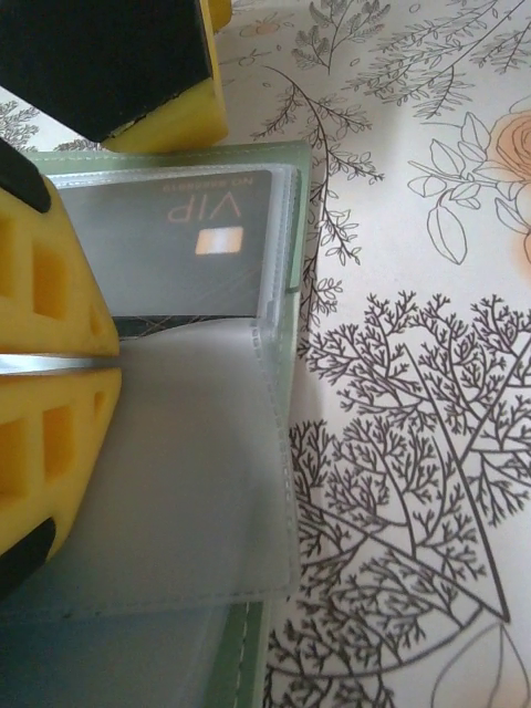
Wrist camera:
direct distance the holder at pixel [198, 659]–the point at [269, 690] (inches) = 0.4
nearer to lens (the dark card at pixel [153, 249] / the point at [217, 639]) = point at [217, 639]
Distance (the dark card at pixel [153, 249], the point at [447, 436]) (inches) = 3.3
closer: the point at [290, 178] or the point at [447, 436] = point at [447, 436]
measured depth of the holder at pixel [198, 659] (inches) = 2.5
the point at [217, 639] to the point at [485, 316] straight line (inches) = 3.1
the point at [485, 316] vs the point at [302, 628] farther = point at [485, 316]
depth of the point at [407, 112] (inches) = 5.4
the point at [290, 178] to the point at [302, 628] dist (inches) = 4.2
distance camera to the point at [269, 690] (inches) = 2.4
